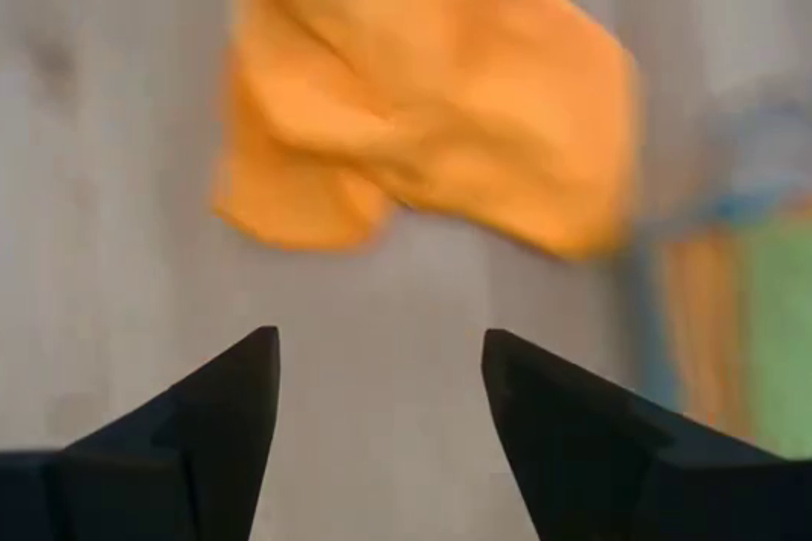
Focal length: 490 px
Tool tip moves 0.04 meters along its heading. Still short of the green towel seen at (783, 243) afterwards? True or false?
True
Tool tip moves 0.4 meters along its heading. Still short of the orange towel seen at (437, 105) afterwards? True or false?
False
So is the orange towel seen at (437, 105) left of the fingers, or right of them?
Right
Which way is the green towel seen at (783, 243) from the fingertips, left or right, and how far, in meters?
Right by 0.159 meters
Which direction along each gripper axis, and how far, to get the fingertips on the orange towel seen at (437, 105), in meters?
Right by 0.038 meters, then up by 0.048 meters, then forward by 0.184 meters
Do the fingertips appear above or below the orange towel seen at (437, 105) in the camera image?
Below
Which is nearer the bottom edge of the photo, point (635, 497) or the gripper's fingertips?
Point (635, 497)
